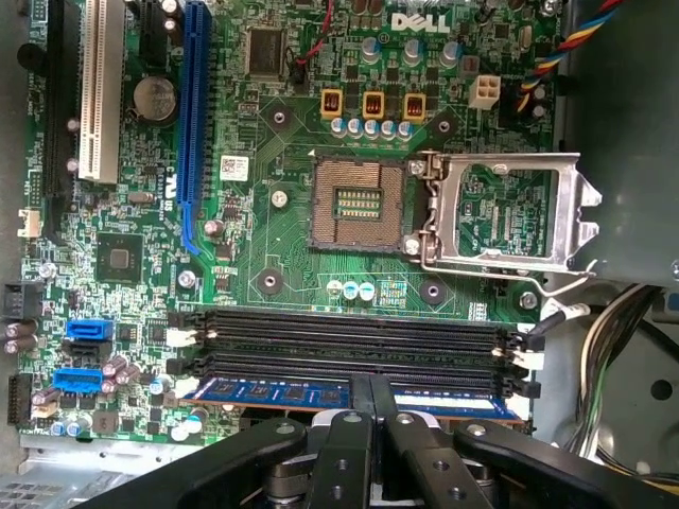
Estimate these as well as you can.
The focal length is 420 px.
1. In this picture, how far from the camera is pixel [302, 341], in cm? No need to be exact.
Close to 19 centimetres.
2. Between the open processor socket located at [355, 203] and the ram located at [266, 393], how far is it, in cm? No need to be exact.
It comes to 9 centimetres.
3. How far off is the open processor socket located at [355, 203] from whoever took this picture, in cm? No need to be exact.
19 centimetres.
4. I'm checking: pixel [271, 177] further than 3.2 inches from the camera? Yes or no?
yes
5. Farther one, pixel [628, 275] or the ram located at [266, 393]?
the ram located at [266, 393]
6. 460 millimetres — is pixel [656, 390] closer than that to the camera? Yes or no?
yes
